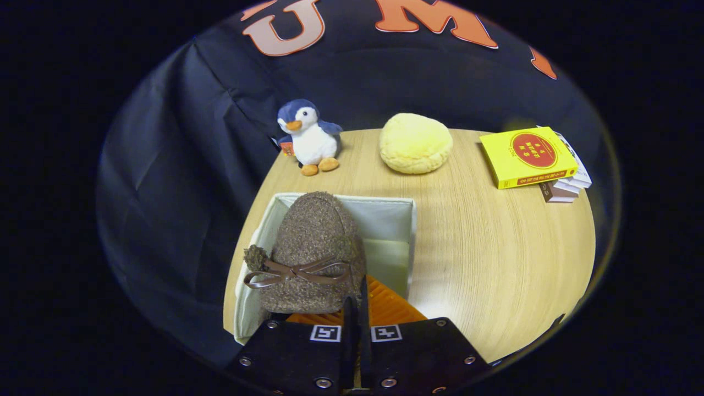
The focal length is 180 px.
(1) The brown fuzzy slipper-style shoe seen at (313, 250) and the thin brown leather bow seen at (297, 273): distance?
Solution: 2.5 centimeters.
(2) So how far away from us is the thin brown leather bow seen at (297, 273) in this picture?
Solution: 11.2 centimeters.
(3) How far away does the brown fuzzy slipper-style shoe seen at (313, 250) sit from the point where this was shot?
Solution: 13.0 centimeters.
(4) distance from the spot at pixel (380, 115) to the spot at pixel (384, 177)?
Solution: 31.9 centimeters.
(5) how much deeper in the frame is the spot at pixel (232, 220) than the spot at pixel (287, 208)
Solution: 41.7 centimeters.
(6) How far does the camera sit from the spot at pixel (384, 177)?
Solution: 42.4 centimeters.
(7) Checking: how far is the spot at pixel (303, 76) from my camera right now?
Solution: 46.5 centimeters.
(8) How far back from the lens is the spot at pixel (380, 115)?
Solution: 56.1 centimeters.
